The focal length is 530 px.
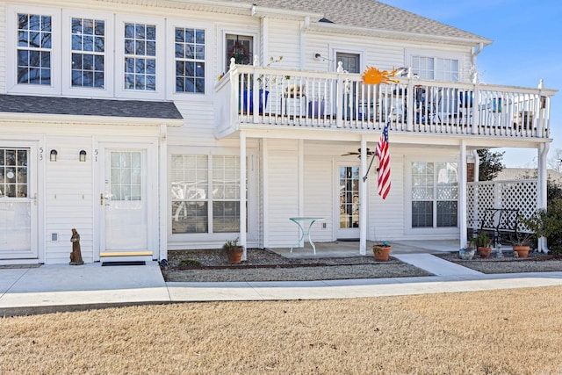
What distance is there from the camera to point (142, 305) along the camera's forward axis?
6602 millimetres

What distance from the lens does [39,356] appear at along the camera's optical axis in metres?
4.71

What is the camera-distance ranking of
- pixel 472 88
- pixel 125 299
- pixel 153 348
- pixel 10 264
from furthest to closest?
pixel 472 88
pixel 10 264
pixel 125 299
pixel 153 348

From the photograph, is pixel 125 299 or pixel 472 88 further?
pixel 472 88

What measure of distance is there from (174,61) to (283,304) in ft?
23.3

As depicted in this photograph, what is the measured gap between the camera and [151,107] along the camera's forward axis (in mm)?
11008

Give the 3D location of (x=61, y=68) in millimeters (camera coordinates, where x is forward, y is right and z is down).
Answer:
(11211, -4689, -2546)

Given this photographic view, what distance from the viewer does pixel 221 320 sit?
5977mm

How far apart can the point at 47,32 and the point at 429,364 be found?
33.5 feet

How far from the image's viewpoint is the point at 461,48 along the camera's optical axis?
46.9ft

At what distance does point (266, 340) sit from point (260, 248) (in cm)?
710

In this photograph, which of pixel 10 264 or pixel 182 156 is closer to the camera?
pixel 10 264

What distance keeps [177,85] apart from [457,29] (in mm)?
7959

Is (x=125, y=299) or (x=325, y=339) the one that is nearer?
(x=325, y=339)

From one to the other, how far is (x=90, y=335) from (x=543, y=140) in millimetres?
10983

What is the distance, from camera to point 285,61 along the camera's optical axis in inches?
493

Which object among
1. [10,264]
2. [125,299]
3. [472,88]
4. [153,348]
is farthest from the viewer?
[472,88]

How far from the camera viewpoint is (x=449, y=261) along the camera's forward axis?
10.7 meters

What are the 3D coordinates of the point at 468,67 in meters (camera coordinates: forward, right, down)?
(14.37, 5.12, -3.29)

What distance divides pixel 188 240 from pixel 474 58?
29.8ft

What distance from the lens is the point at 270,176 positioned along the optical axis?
40.9ft

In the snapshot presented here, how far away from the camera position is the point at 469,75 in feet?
46.3

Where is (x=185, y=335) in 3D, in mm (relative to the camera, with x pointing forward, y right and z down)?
(5422, -982, 1521)
